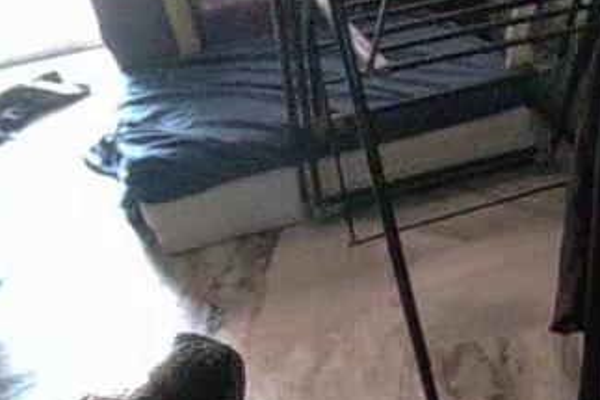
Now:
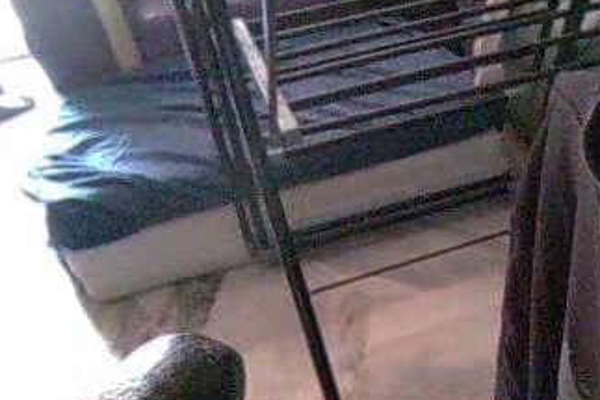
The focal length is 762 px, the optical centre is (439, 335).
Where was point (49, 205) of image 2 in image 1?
[131, 163]
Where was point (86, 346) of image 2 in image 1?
[161, 289]
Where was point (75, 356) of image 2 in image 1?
[151, 297]
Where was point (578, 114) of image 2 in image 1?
out of view
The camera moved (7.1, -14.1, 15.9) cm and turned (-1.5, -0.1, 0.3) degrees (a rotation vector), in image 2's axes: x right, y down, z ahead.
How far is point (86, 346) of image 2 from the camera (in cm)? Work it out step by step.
In image 1: (161, 289)
Lens distortion: small
Without the rotation = (161, 289) rotated by (1.5, 0.1, -0.3) degrees = (162, 270)
Disparity in x = 162 − 86 = 76 px
Pixels from centre = 162 − 439 = -277 px
Depth = (focal length × move right − pixels from centre × move ahead) / disparity = (762 × 7.1 − (-277) × 15.9) / 76 = (5410.2 − (-4404.3)) / 76 = 9814.5 / 76 = 129.1 cm
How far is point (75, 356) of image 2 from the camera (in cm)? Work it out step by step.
In image 1: (151, 297)
Lens distortion: small
Without the rotation = (151, 297) rotated by (1.5, 0.1, -0.3) degrees = (152, 279)
Disparity in x = 152 − 75 = 77 px
Pixels from centre = 152 − 439 = -287 px
Depth = (focal length × move right − pixels from centre × move ahead) / disparity = (762 × 7.1 − (-287) × 15.9) / 77 = (5410.2 − (-4563.3)) / 77 = 9973.5 / 77 = 129.5 cm
